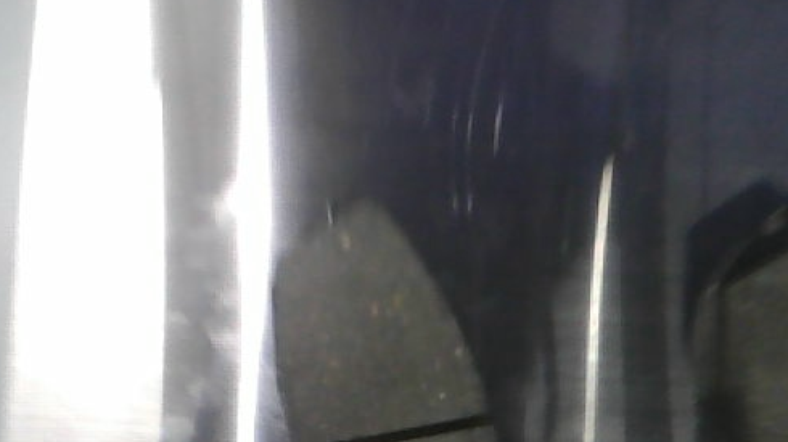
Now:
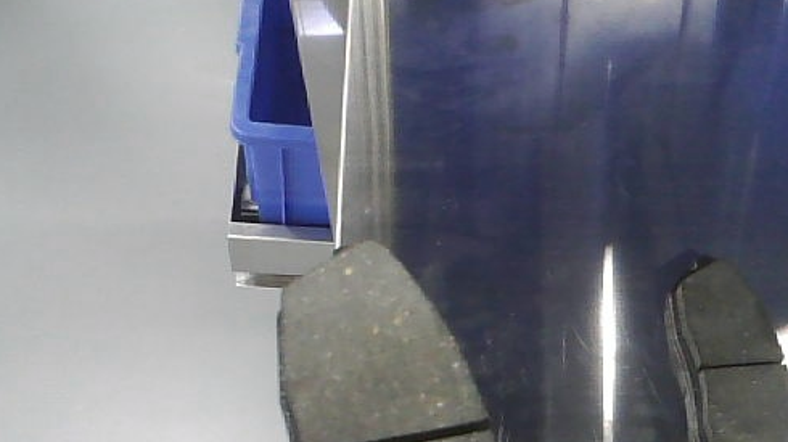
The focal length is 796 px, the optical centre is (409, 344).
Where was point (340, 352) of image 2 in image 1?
moved
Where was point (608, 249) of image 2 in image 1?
[598, 179]
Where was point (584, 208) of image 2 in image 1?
[562, 77]
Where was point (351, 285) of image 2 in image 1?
moved
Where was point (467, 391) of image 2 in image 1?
moved
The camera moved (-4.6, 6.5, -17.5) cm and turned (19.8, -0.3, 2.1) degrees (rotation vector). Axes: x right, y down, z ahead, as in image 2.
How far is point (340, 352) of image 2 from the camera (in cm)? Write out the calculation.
Match in image 1: it moved, so can't triangulate
Estimated depth: about 13.2 cm
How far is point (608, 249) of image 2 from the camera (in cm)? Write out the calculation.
Match in image 1: (598, 179)
Lens distortion: small
With the camera's turn undone = (598, 179) rotated by (-19.8, 0.3, -2.1) degrees = (599, 450)
Disparity in y = 450 - 249 = 201 px
Pixels from centre = 450 - 344 = 106 px
Depth = (focal length * move down - pixels from centre * move ahead) / disparity = (796 * 6.5 - 106 * (-17.5)) / 201 = (5174 - (-1855)) / 201 = 7029 / 201 = 35.0 cm
